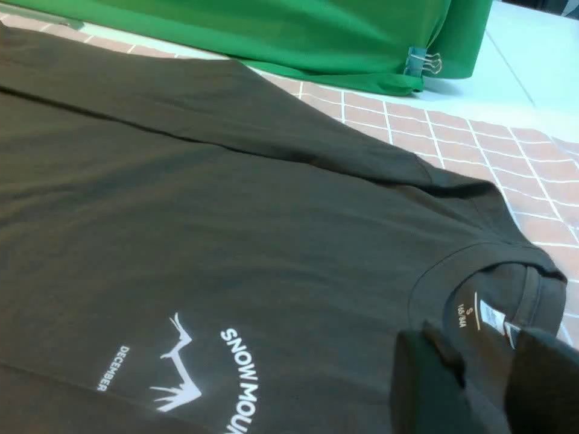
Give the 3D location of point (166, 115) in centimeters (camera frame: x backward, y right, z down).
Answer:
(-51.8, -11.6, -9.6)

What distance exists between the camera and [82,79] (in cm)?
55.0

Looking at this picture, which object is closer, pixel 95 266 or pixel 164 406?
pixel 164 406

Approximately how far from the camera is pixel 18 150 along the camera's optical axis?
41.8 centimetres

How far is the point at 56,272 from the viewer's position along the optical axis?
0.313 m

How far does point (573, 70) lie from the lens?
1.046 m

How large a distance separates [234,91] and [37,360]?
1.283 ft

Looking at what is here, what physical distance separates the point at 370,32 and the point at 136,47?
313 mm

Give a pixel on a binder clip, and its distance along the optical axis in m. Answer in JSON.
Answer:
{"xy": [421, 61], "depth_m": 0.782}

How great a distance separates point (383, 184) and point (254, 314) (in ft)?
0.745

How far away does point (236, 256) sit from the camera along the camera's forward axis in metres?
0.366

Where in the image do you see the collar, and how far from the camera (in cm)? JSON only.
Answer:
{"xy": [478, 284], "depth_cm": 38.8}

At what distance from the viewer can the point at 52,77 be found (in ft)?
1.766

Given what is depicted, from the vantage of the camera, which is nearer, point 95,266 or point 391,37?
point 95,266

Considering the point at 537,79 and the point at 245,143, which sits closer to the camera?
the point at 245,143

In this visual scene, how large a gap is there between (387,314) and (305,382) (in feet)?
0.273

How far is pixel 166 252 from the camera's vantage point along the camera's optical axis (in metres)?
0.354

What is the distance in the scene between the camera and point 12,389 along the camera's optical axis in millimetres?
245

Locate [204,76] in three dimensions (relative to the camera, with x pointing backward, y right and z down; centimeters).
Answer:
(-60.9, -9.4, -15.6)
